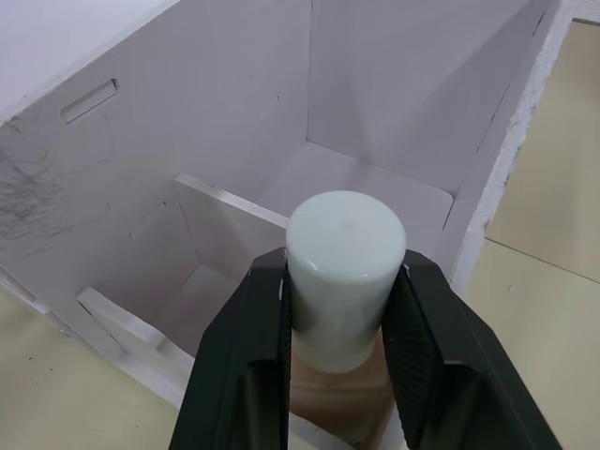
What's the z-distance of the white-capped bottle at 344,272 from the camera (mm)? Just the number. 71
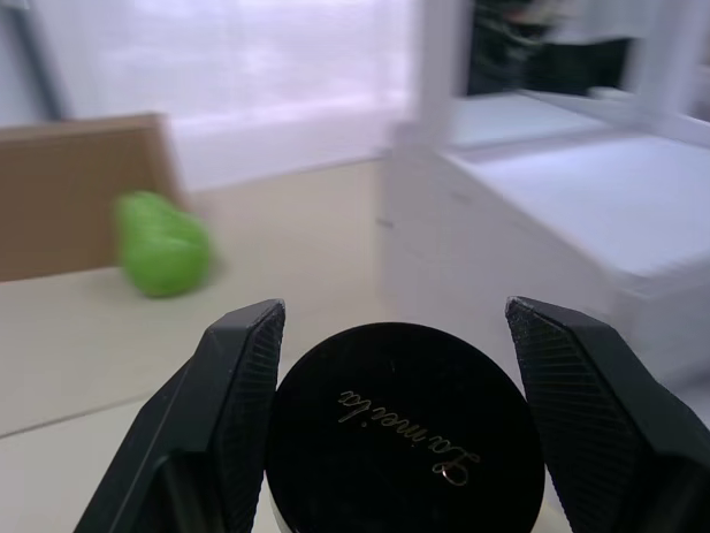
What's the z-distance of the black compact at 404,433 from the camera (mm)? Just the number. 78
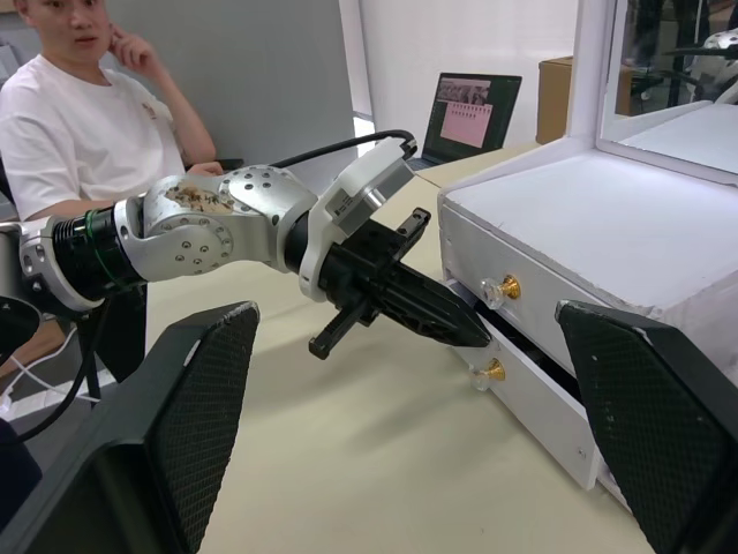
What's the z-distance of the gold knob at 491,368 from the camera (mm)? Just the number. 273
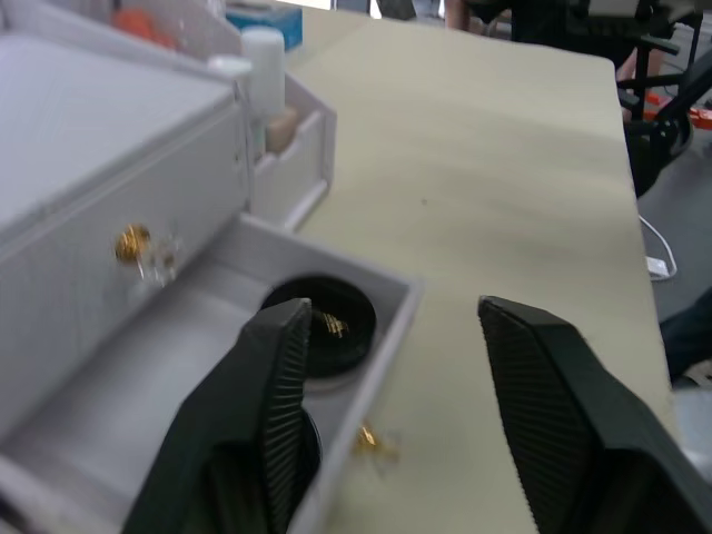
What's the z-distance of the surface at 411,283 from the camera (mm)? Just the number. 204
